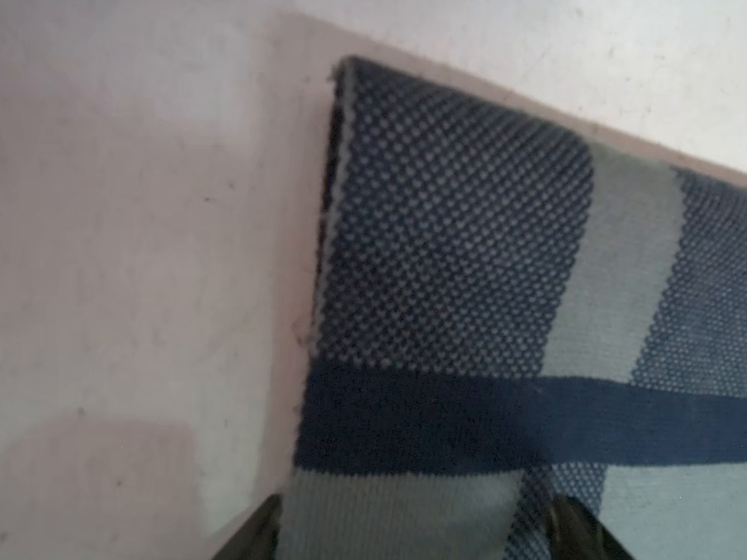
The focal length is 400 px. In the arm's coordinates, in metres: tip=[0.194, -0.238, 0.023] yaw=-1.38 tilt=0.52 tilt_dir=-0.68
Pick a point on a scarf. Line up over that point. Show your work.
Scarf: pixel (464, 285)
Where the gripper would land: (419, 520)
Offset right in the picture ≈ 0.006 m
Offset up in the picture ≈ 0.054 m
Picture right, in the arm's axes = (cos(yaw), sin(yaw)) = (cos(-1.38), sin(-1.38)) = (0.190, -0.982)
Picture up, in the arm's axes = (-sin(yaw), cos(yaw)) = (0.982, 0.190)
Move = offset right × picture right + offset up × picture up = 0.006 × (0.190, -0.982) + 0.054 × (0.982, 0.190) = (0.054, 0.004) m
New position = tip + move = (0.194, -0.238) + (0.054, 0.004) = (0.248, -0.234) m
Length of the move = √(0.054² + 0.004²) = 0.054 m
Lined up already (within 0.02 m)? 0.054 ≥ 0.02, so no
